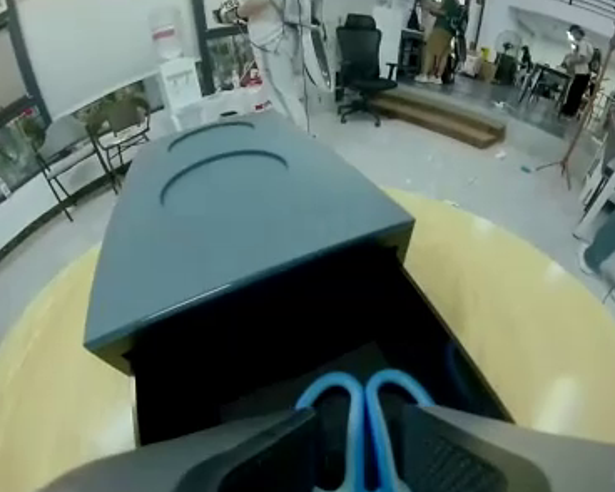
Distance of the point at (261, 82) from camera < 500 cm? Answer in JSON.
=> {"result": true}
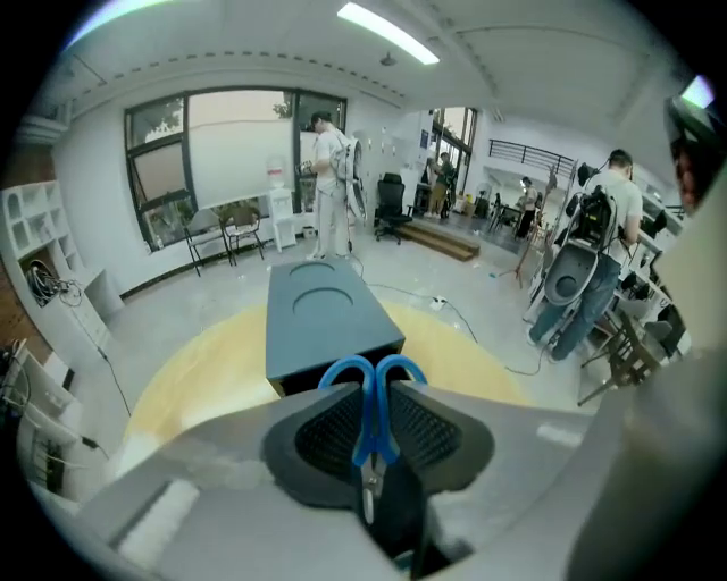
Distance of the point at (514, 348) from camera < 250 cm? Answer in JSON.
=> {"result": true}
